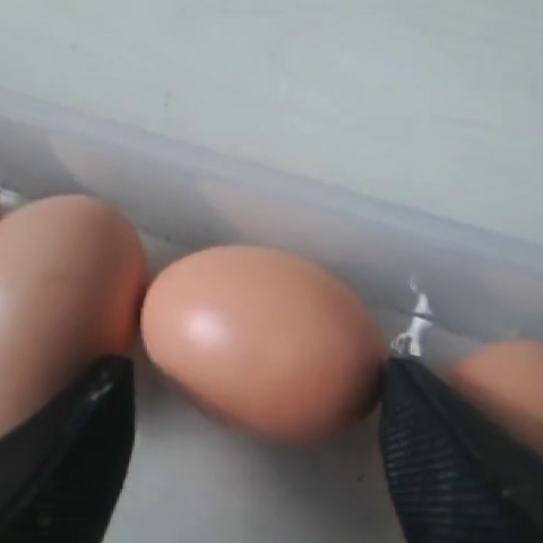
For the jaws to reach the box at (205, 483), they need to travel 1.5 centimeters left, 3.9 centimeters down and 1.7 centimeters forward.
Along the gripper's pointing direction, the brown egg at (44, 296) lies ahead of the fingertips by 0.7 centimeters.
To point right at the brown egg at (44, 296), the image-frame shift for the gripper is up.
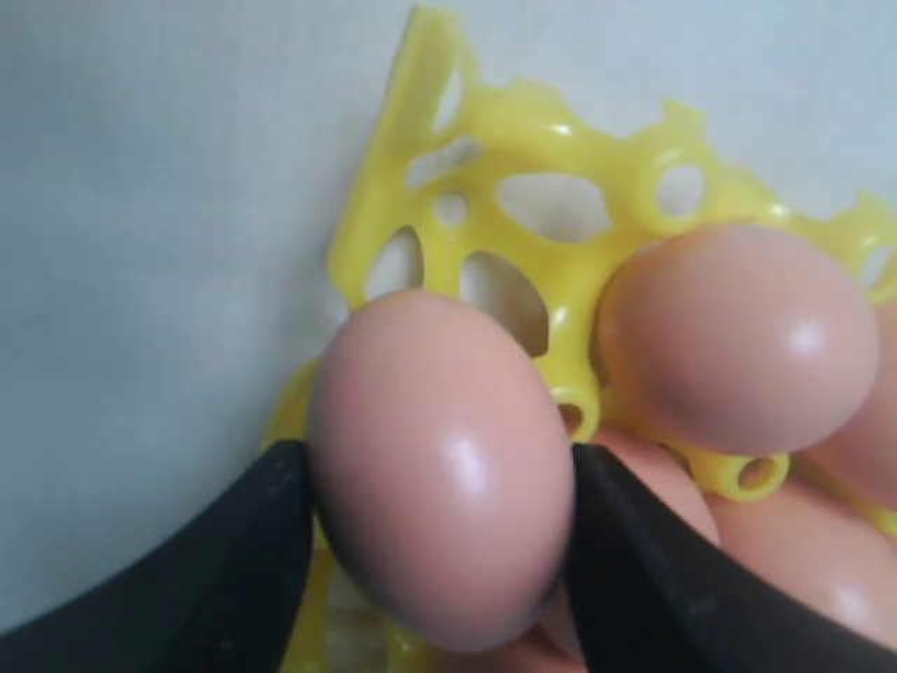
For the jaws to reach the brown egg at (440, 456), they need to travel 0.0 centimeters left, 2.0 centimeters up and 2.0 centimeters back.
